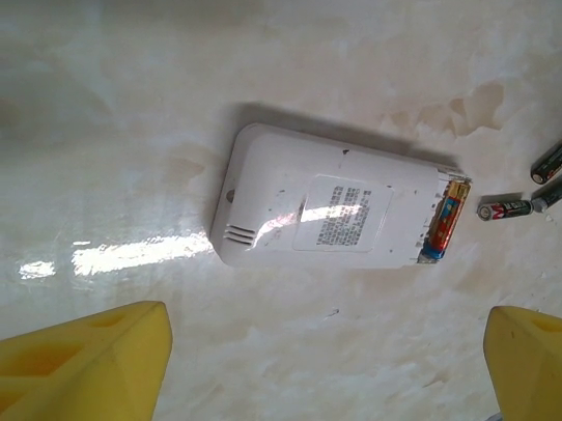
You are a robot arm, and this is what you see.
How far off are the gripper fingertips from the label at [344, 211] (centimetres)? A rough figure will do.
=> Roughly 7 cm
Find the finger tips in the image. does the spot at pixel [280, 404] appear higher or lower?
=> Lower
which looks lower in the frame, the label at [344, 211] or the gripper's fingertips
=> The gripper's fingertips
